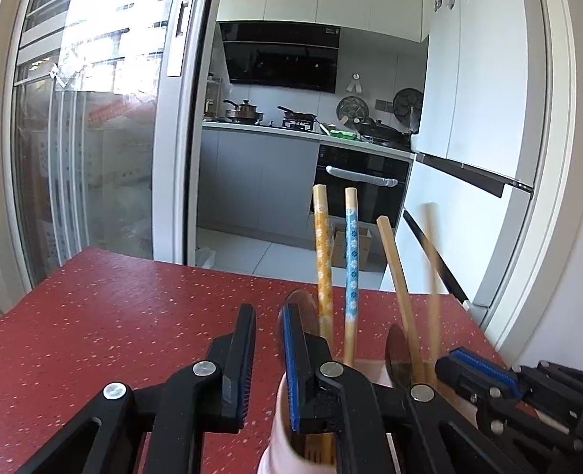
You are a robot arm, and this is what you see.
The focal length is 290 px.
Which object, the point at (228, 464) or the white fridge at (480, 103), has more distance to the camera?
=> white fridge at (480, 103)
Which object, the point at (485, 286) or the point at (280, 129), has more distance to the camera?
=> point at (280, 129)
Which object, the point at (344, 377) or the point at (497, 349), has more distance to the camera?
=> point at (497, 349)
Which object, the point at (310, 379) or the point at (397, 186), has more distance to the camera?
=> point at (397, 186)
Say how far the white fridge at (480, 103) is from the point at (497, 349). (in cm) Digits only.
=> 60.2
